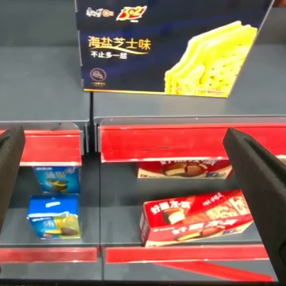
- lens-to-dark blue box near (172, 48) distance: 25 centimetres
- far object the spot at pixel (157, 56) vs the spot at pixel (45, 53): the spot at pixel (45, 53)
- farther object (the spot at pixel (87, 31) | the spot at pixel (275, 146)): the spot at pixel (275, 146)
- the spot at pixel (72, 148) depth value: 26 centimetres
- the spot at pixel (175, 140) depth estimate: 27 centimetres
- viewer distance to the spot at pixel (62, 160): 26 centimetres
